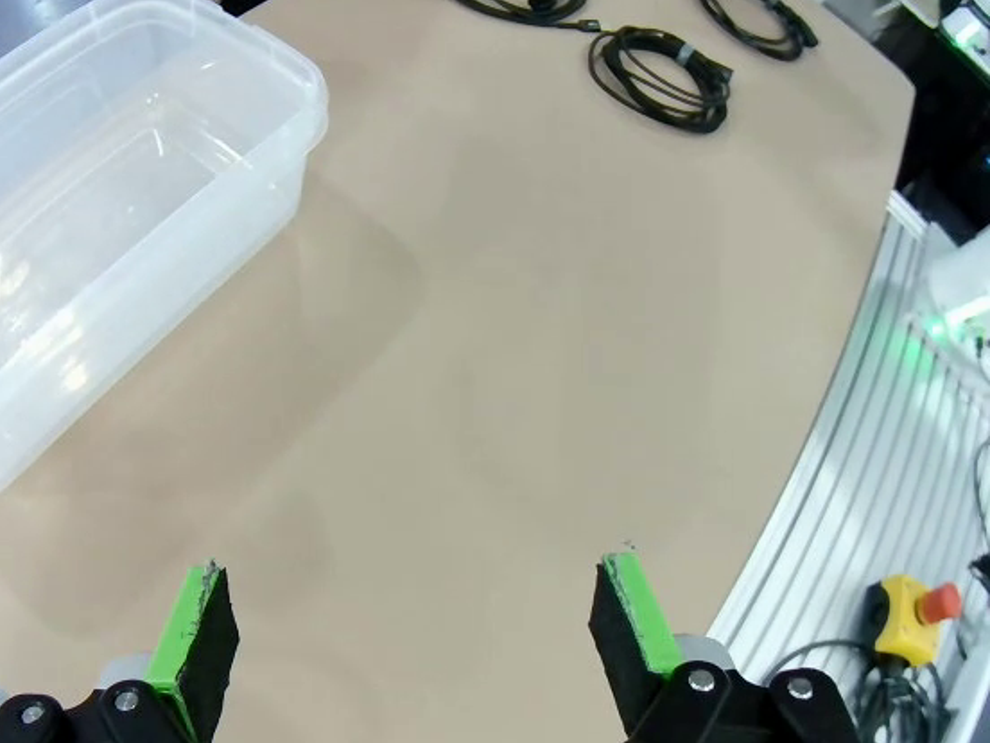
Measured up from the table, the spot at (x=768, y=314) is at 0 mm.
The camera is 375 mm above the table.
